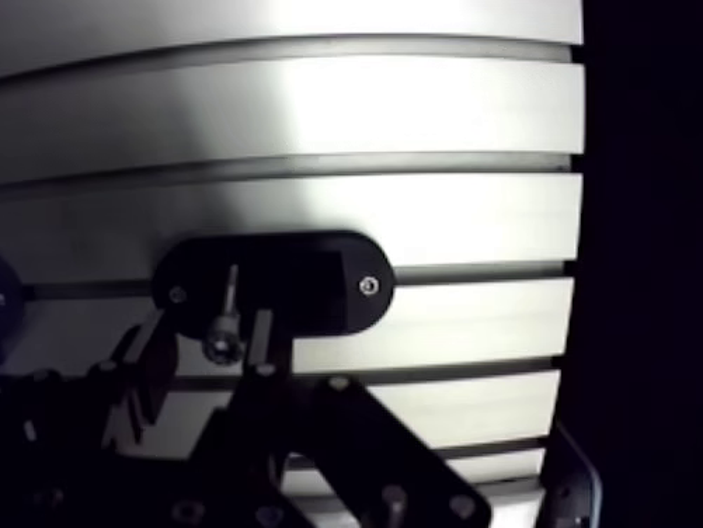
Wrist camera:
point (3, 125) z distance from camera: 200 millimeters
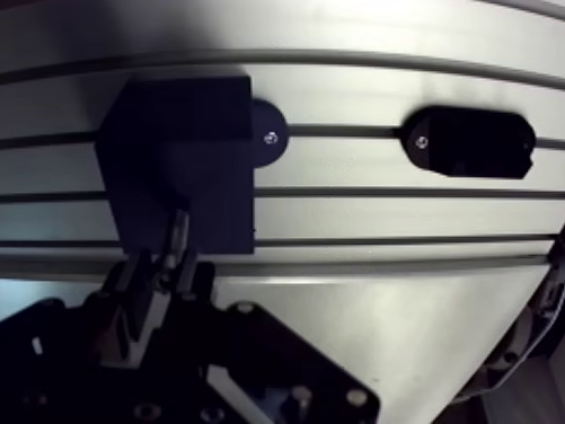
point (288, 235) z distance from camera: 328 millimeters
